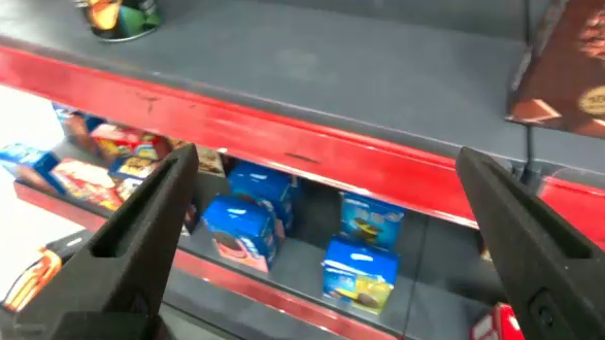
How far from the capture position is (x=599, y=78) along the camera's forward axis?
172 millimetres

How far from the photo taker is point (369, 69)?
245mm

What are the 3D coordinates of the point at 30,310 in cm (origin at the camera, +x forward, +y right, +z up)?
(6.4, -5.1, -2.7)

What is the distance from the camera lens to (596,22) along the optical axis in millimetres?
156

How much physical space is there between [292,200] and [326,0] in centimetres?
32.7

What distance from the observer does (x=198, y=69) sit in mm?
257

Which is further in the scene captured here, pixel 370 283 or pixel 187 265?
pixel 187 265

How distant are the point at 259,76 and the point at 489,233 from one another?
0.633ft

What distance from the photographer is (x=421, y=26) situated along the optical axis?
11.05 inches

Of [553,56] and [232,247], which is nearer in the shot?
[553,56]

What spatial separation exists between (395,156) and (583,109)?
107 mm

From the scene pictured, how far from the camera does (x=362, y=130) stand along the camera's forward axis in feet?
0.69

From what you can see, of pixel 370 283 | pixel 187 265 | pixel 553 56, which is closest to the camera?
pixel 553 56

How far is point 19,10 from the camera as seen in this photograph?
0.33m

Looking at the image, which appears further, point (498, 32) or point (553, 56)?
point (498, 32)

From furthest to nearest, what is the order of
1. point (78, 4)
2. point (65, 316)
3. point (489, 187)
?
point (78, 4) > point (489, 187) > point (65, 316)

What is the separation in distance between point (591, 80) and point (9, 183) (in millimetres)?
850

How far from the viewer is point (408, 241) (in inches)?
21.14

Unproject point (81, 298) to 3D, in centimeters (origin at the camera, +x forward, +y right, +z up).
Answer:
(6.6, -4.3, -2.5)

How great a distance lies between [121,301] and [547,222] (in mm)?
102

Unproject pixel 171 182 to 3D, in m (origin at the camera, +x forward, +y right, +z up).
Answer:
(0.098, -0.038, -0.004)

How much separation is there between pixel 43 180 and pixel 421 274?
65.1cm

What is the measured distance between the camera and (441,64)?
0.800 ft
